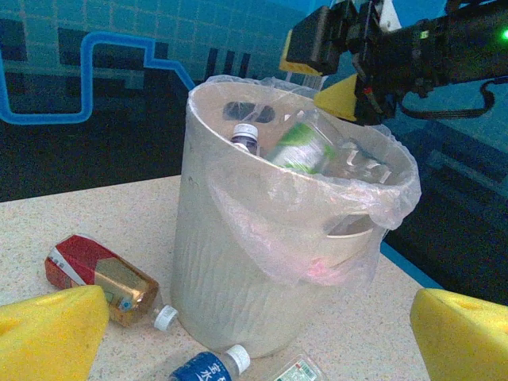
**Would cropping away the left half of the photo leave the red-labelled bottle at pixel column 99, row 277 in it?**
No.

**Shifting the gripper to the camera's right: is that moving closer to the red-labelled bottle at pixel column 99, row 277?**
No.

